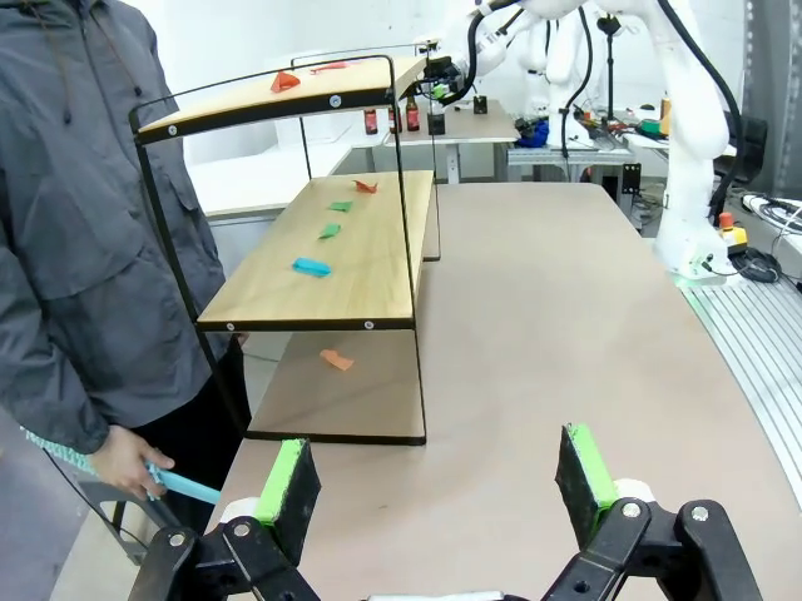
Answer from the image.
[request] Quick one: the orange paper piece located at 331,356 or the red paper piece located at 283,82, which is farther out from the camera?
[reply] The orange paper piece
